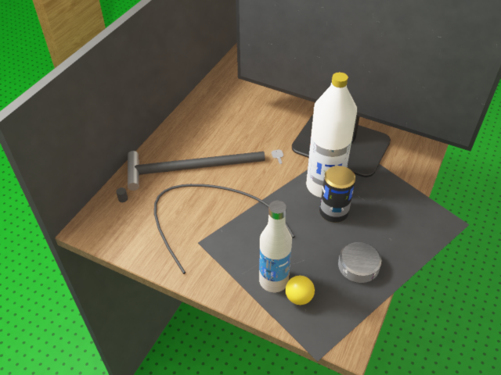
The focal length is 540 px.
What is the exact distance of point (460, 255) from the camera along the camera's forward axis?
2.177 metres

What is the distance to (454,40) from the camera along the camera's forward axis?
3.455 ft

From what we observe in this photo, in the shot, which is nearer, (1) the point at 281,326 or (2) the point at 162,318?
(1) the point at 281,326

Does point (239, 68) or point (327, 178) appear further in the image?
point (239, 68)

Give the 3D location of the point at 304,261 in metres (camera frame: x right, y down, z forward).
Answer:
(0.115, 0.156, 1.140)

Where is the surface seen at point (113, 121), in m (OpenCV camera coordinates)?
(-0.316, -0.152, 1.242)

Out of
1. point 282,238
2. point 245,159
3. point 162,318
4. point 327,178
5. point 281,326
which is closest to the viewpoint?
point 282,238

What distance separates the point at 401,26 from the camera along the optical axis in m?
1.087

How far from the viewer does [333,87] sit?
1.069m

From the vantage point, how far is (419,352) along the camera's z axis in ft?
6.217

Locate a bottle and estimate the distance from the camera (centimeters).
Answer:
(275,250), 98.6 centimeters

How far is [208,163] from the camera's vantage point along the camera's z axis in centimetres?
131.6

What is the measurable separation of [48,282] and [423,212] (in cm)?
150.1

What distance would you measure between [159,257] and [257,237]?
217 mm

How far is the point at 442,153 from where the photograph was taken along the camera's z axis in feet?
4.473

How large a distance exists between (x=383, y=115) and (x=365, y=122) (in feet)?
0.637

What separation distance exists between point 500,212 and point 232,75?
1.419 metres

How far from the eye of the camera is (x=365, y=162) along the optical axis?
4.355 ft
